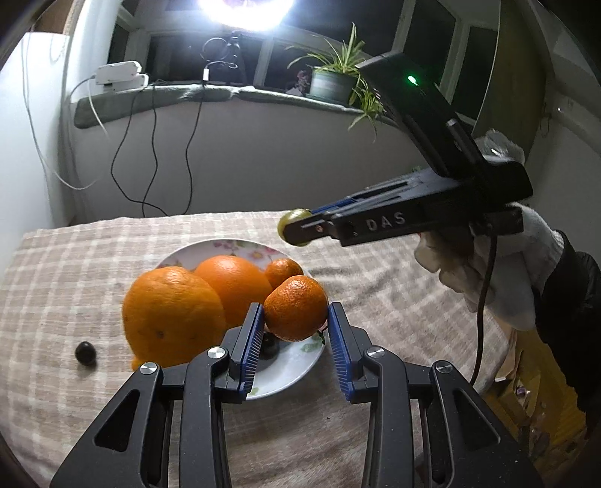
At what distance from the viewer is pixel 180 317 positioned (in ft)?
0.375

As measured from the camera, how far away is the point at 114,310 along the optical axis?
18.2cm

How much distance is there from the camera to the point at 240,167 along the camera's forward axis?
587mm

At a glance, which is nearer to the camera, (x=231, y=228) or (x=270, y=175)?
(x=231, y=228)

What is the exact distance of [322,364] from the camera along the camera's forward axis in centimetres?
19.9

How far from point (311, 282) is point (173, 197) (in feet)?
1.880

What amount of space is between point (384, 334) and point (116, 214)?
26.38 inches

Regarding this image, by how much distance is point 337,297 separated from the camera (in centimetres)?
27.4

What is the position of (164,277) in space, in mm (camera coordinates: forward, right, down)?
(123, -80, 16)

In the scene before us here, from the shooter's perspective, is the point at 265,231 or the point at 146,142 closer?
the point at 265,231

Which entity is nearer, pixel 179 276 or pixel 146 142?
pixel 179 276

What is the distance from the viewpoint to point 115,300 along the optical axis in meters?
0.191

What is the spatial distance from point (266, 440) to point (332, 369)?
0.301ft

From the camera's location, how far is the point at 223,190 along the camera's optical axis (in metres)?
0.611

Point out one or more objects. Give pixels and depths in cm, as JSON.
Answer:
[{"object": "lime", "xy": [291, 219], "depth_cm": 19.3}, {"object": "mandarin", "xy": [296, 307], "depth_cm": 11.1}, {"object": "floral plate", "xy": [240, 245], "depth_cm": 26.3}]

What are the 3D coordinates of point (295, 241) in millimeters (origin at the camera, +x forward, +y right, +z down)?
(185, 0, -7)

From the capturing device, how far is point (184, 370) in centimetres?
7.0

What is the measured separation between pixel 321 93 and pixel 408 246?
0.521 m
